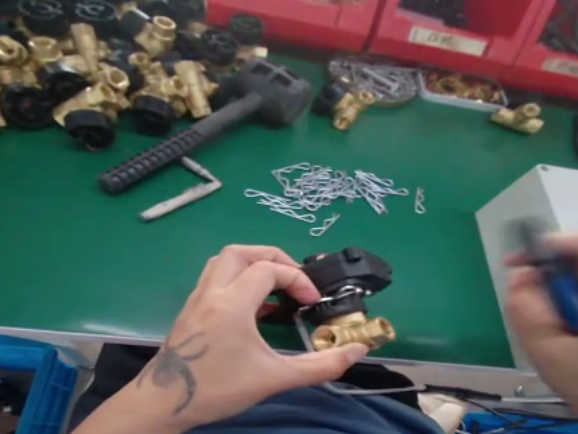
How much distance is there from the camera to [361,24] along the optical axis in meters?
0.498

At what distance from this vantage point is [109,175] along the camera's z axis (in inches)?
12.64

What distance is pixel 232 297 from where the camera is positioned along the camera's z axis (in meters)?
0.198

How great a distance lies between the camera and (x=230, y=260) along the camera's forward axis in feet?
0.743

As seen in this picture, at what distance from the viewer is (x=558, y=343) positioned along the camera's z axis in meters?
0.179

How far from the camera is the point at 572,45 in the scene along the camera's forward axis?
2.024 ft

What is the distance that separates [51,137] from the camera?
0.356 metres

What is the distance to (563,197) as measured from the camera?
0.342 meters

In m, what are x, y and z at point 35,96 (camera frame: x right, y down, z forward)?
(-0.190, -0.112, 0.356)

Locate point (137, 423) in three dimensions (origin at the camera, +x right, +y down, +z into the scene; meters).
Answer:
(-0.069, 0.122, 0.164)

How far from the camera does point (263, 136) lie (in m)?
0.423

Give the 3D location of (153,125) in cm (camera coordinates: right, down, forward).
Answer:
(-11.1, -9.1, 38.5)
